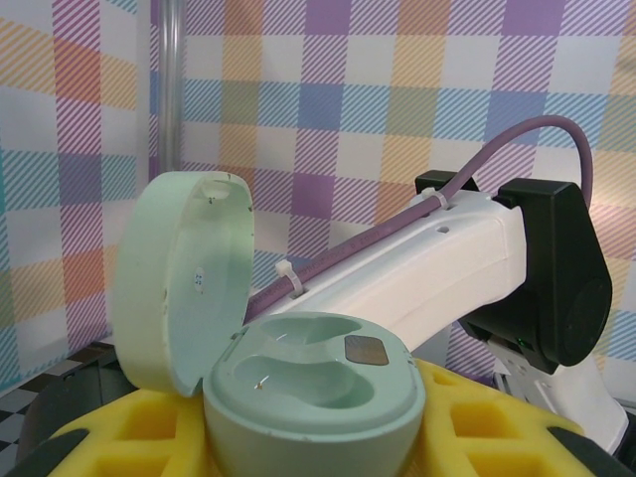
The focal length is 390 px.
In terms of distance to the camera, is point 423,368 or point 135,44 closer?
point 423,368

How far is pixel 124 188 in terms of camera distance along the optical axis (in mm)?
787

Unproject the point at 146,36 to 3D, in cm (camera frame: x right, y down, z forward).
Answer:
(-33.5, -41.1, 78.1)

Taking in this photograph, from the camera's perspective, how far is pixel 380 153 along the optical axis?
29.52 inches

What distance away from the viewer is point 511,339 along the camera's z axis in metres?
0.25

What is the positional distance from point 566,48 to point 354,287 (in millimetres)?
696

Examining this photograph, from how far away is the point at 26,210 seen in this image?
0.60 m

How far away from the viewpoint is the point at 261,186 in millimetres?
836

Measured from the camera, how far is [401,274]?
17.8 centimetres

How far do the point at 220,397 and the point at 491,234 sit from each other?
0.17 m

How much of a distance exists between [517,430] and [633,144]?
76.8 cm

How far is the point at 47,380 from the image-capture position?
0.53 m

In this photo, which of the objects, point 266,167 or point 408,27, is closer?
point 408,27

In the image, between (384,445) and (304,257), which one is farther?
(304,257)

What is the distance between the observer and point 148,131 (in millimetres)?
827

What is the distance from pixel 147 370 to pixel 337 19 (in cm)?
80.6

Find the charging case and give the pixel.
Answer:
[309, 397]

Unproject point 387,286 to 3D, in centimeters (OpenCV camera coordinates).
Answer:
(3.4, 2.1, 17.5)
